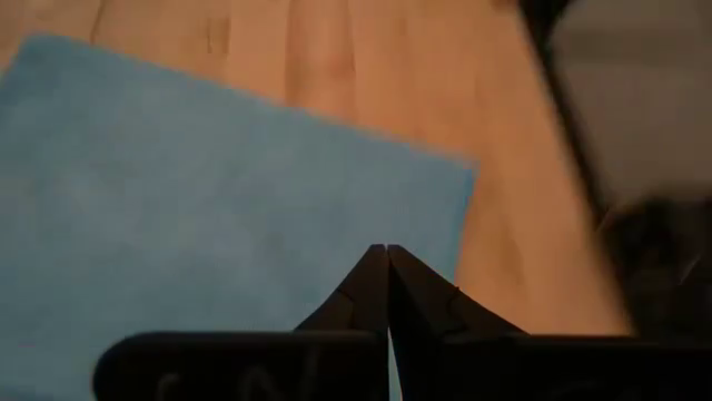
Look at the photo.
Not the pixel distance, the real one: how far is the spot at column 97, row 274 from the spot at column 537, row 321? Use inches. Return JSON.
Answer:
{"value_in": 9.9}
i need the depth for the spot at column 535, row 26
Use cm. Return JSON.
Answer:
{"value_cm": 34.5}
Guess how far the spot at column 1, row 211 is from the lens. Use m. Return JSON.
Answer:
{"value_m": 0.197}
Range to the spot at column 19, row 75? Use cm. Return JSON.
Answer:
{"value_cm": 23.8}
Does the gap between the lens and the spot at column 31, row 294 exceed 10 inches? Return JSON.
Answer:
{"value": false}
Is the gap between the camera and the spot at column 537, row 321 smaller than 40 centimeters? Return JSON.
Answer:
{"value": true}
